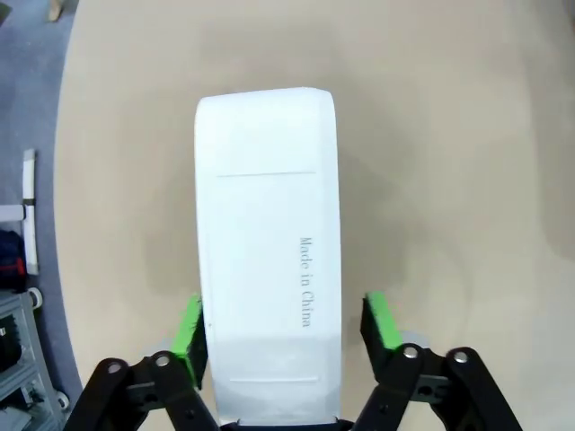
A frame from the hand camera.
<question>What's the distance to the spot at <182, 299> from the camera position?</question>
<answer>The camera sees the spot at <182, 299> at a depth of 7 in.</answer>
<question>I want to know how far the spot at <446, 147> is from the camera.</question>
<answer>The distance from the camera to the spot at <446, 147> is 7 in.</answer>
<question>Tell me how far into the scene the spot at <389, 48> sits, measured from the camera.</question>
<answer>The range from the camera to the spot at <389, 48> is 7 in.</answer>
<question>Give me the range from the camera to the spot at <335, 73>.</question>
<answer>Relative to the camera, the spot at <335, 73> sits at a depth of 7 in.</answer>
